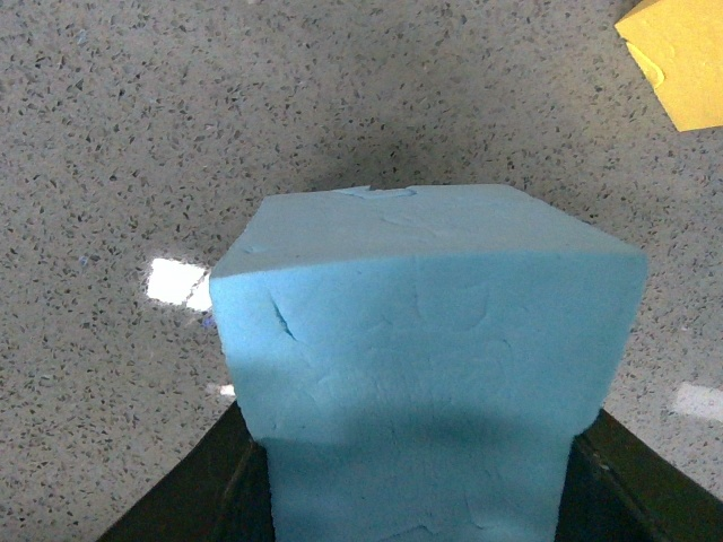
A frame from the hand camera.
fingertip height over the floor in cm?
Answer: 10.2
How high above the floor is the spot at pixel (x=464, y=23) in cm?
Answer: 0.0
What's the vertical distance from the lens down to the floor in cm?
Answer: 19.7
